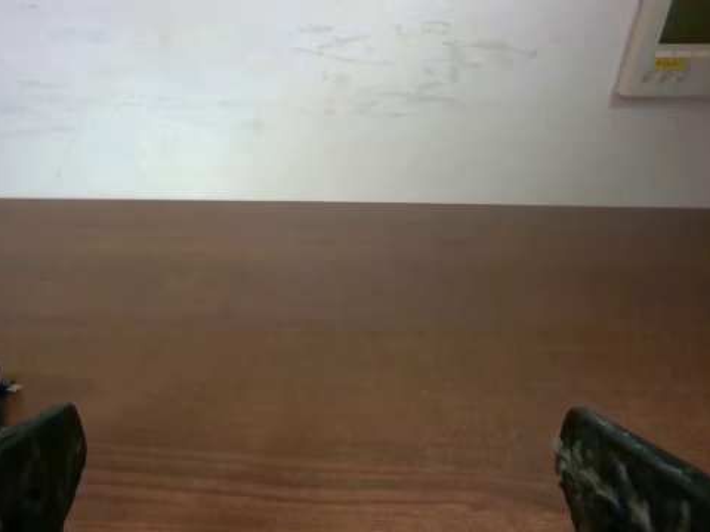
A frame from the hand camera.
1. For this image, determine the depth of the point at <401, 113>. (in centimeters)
approx. 57.3cm
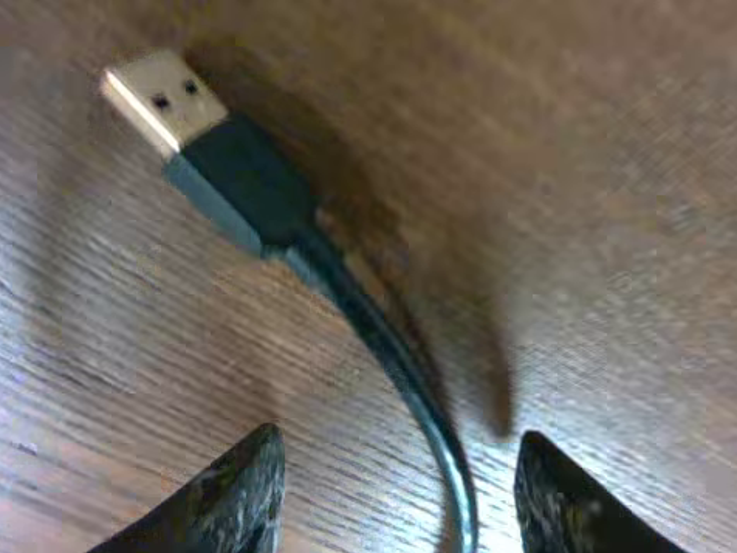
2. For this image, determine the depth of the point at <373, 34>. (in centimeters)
approx. 8.4cm
